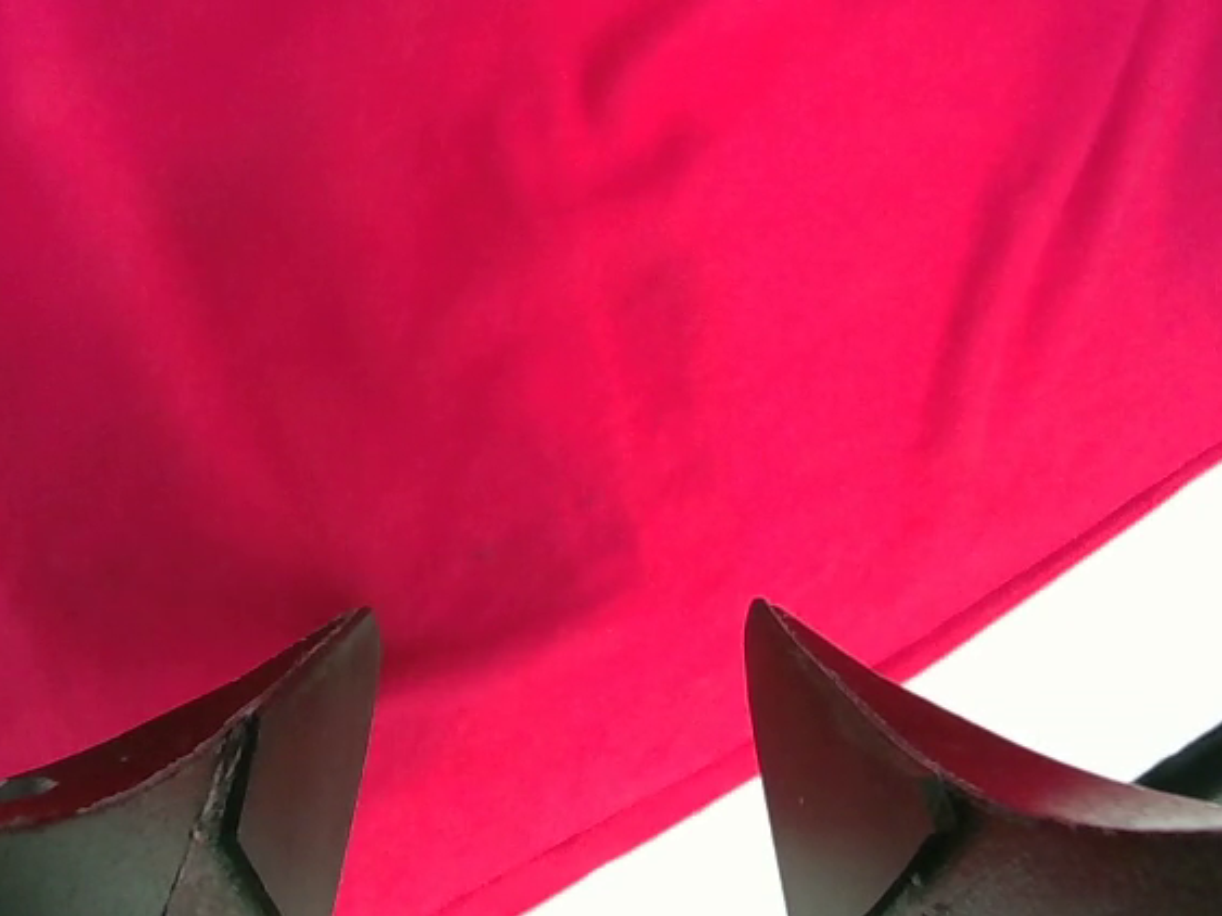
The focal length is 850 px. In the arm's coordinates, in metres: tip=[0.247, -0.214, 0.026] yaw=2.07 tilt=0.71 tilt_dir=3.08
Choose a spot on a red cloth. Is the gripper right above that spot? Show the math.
Red cloth: pixel (545, 331)
Going straight down, the gripper lands at: (521, 599)
Offset right in the image ≈ 0.006 m
Offset up in the image ≈ 0.050 m
Image right, in the arm's axes = (cos(yaw), sin(yaw)) = (cos(2.07), sin(2.07)) = (-0.479, 0.878)
Image up, in the arm's axes = (-sin(yaw), cos(yaw)) = (-0.878, -0.479)
Move = offset right · image right + offset up · image up = 0.006 · (-0.479, 0.878) + 0.050 · (-0.878, -0.479) = (-0.047, -0.019) m
New position = tip + move = (0.247, -0.214) + (-0.047, -0.019) = (0.200, -0.233) m
Length of the move = √((-0.047)² + (-0.019)²) = 0.051 m
Lined up (within 0.02 m)? 0.051 ≥ 0.02, so no
